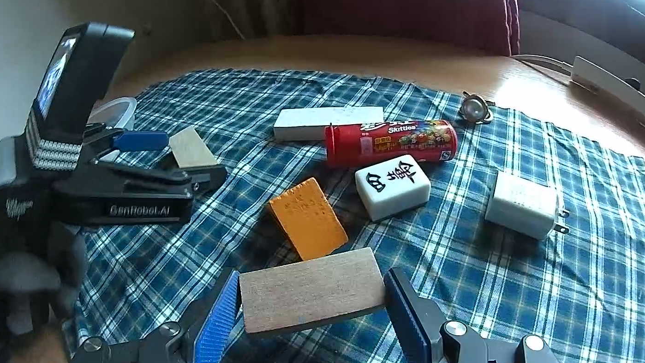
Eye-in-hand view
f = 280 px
If the white charger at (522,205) tows the orange block at (301,209) behind it, which way is the pair heading in the image, right or left?

right

In standard pixel coordinates, does the white charger have a smaller x-coordinate than the brown wooden block at (312,293)?

no

